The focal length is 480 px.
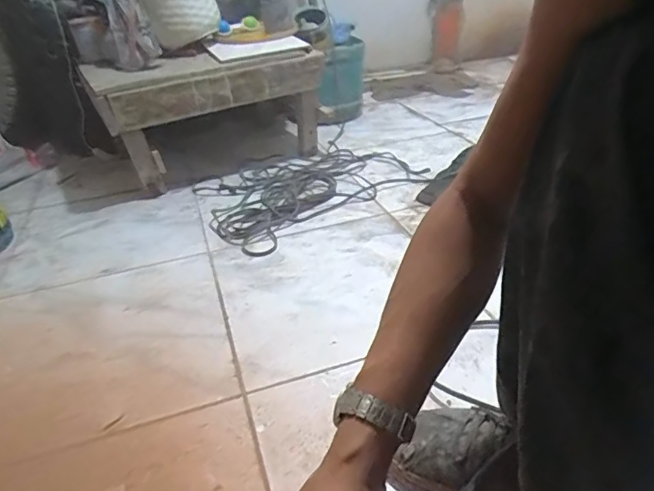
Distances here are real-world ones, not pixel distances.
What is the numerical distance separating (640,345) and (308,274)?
2.027 ft

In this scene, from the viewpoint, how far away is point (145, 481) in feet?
1.858

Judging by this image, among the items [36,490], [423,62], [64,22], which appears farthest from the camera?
[423,62]

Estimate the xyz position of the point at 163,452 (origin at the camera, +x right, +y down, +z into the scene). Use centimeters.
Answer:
(-20.2, 25.5, 59.7)

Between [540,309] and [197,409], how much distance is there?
1.586 feet

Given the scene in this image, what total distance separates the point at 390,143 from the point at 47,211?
0.901 m

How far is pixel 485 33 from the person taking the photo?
2108 millimetres

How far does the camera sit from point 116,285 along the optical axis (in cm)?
88.7

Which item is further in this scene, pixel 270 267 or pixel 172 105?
pixel 172 105

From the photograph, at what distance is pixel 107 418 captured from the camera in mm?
640

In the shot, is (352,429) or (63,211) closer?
(352,429)

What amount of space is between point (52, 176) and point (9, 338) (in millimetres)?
602

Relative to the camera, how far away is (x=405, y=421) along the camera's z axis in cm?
36.9

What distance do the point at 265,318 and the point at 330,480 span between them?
46.6 centimetres

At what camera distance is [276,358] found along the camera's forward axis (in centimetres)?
72.2

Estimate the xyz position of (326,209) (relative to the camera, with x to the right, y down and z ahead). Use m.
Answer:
(-0.001, -0.080, 1.086)

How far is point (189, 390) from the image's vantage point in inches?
26.61

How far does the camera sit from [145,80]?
1.052 m

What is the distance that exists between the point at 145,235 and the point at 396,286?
0.735 metres

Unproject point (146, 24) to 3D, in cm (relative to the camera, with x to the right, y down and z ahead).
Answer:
(-40.1, -49.1, 107.7)

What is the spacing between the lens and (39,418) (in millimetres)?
639

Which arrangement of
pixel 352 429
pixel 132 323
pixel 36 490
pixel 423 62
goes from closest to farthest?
pixel 352 429 < pixel 36 490 < pixel 132 323 < pixel 423 62

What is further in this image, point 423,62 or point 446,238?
point 423,62
